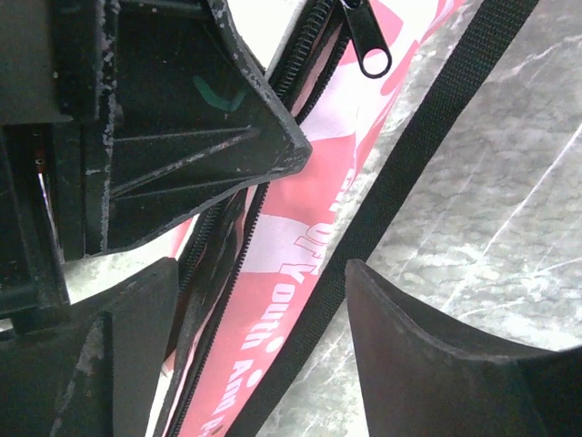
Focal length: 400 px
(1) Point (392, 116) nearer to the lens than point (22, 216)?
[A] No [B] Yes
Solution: A
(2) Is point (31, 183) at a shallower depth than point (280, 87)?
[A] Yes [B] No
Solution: A
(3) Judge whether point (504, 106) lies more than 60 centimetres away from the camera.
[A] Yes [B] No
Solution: B
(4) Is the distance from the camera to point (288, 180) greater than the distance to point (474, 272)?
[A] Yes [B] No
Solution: B
